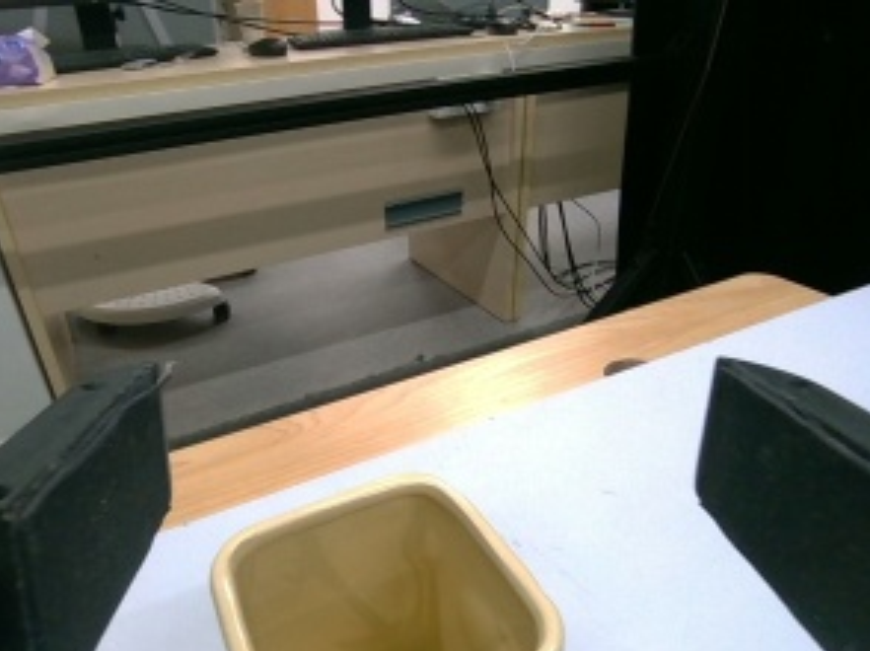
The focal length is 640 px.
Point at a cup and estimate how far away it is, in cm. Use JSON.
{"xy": [392, 614], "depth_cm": 23.8}
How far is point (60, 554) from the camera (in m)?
0.06
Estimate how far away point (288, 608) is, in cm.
21.7
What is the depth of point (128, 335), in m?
1.88
